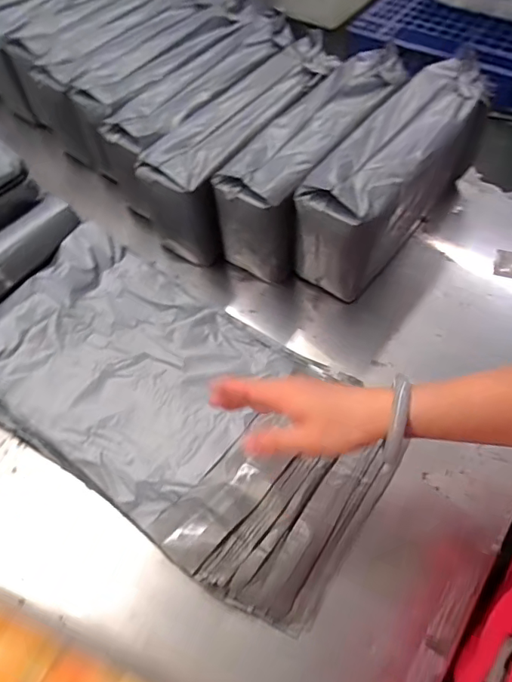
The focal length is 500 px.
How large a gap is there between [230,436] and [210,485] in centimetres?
5.4

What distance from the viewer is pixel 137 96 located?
2.109ft

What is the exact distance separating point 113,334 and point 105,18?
1.673 feet

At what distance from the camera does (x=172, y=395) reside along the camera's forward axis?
0.543 m

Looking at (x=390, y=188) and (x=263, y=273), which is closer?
(x=390, y=188)

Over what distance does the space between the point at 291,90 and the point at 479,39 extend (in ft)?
7.282

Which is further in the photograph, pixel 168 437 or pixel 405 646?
pixel 168 437

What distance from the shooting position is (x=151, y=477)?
0.491 m

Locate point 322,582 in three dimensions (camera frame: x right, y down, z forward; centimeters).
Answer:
(6.0, 21.9, 45.5)

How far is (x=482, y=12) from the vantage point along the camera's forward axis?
232.4cm

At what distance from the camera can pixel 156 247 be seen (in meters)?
0.706

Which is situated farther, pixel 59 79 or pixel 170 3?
pixel 170 3

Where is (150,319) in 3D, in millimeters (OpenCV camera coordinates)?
(-125, -26, 597)

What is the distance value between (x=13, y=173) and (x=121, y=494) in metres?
0.421

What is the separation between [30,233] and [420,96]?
0.515 metres

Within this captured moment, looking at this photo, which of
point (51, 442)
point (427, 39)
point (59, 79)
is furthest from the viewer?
point (427, 39)

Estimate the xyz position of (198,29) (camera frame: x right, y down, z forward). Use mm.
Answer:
(-83, -450, 726)

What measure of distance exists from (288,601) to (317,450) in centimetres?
16.2

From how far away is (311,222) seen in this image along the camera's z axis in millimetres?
560

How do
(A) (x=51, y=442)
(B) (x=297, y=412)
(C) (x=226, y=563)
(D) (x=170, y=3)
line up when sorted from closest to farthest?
(B) (x=297, y=412) → (C) (x=226, y=563) → (A) (x=51, y=442) → (D) (x=170, y=3)

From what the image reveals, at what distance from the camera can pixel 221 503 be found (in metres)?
0.469

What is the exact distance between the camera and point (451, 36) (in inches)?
91.52

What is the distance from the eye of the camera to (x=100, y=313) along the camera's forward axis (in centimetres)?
60.4
